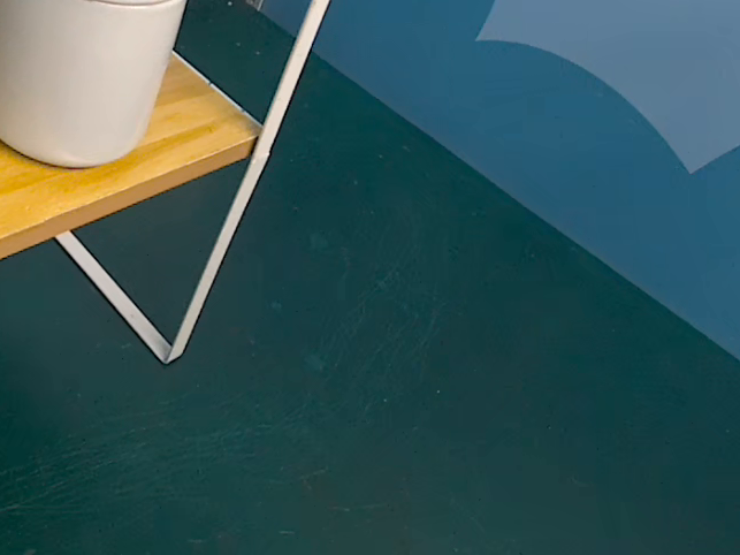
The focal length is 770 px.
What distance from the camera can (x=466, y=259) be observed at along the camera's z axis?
0.662 meters

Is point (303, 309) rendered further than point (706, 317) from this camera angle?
No

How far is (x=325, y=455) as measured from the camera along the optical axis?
467mm

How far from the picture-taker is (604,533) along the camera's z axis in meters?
0.534

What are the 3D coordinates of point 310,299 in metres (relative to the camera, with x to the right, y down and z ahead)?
(-0.045, 0.015, 0.544)

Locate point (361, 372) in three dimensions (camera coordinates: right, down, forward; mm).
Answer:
(-11, 56, 524)

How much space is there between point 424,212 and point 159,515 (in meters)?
0.363

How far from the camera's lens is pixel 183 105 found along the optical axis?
1.128ft

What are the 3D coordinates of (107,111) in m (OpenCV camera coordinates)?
(-0.096, -0.056, 0.267)

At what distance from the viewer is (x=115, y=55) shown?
25.1cm

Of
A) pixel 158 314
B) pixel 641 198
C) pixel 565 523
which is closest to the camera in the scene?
pixel 158 314

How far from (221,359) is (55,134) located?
8.97 inches

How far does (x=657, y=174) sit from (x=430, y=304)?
29.0cm

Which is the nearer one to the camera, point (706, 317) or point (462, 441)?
point (462, 441)

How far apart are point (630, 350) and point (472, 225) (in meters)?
0.141

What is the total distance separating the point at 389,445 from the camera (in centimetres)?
49.4

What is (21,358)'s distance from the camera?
40.1 cm

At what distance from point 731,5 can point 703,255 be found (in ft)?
0.662

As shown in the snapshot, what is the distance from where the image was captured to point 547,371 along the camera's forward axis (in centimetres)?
61.2

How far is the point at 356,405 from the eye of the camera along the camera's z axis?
1.645ft

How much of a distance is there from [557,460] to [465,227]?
20.1 centimetres

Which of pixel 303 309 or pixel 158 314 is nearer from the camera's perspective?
pixel 158 314

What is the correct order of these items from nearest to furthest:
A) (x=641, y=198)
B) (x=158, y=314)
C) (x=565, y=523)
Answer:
1. (x=158, y=314)
2. (x=565, y=523)
3. (x=641, y=198)
